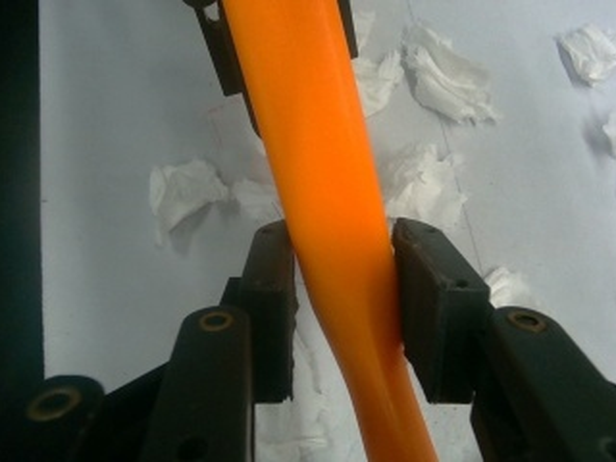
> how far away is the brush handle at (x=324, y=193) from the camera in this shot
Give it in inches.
It's 3.4 in away.
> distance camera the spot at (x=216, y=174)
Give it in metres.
It's about 0.201 m away.
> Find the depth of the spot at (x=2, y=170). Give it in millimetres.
That's 238 mm.
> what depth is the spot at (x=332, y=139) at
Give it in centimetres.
Approximately 8.5 cm.
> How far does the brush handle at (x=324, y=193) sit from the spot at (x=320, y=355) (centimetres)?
roughly 11.3 cm
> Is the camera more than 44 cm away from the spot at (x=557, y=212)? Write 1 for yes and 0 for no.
0
